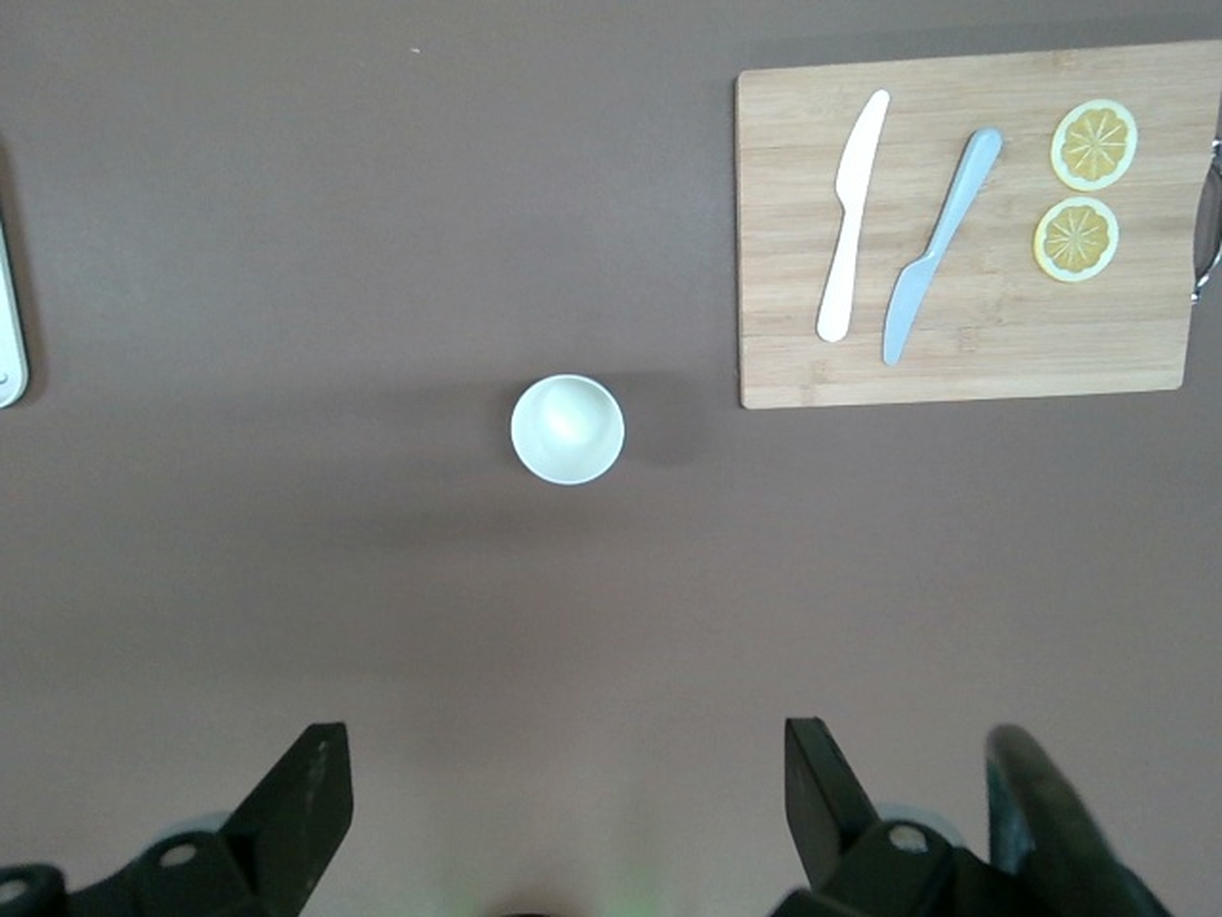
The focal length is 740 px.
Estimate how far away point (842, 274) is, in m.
0.54
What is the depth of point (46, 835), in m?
0.69
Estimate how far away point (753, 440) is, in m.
0.58
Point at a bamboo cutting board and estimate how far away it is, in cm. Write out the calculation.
Pixel: (965, 230)
Edge pixels: (972, 57), (987, 398)
Apparent size = √((987 - 972)² + (398 - 57)²) = 341 px
True size ≈ 24.2 cm
Distance from the camera = focal length · true size / apparent size = 740 · 24.2 / 341 = 52.5 cm
